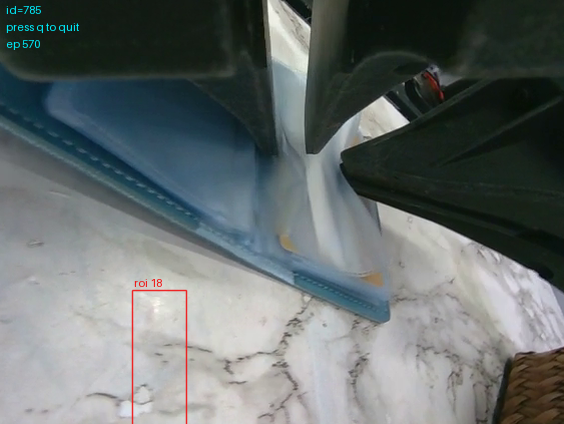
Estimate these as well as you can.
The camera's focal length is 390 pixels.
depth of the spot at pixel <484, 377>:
0.227 meters
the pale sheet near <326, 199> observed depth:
0.158 meters
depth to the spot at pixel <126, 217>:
0.096 meters
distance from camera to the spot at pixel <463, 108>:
0.155 meters
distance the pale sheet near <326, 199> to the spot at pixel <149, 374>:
0.095 meters
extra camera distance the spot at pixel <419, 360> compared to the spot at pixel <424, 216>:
0.024 meters
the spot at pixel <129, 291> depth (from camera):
0.089 meters
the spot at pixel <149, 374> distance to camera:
0.086 meters
